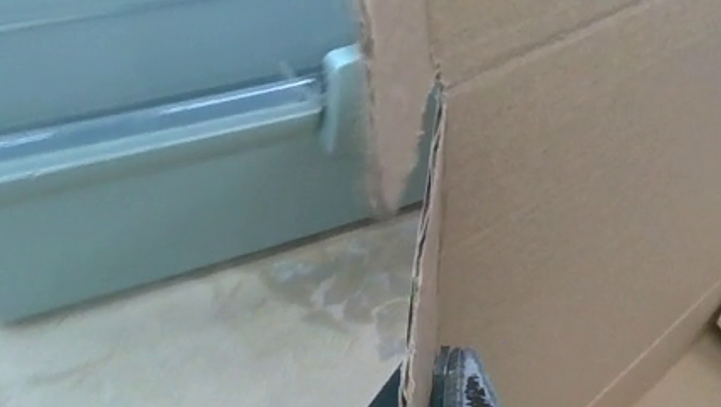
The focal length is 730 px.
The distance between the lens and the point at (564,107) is 5.9in.
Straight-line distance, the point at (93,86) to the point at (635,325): 9.0in.
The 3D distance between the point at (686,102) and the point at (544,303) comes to 2.7in.
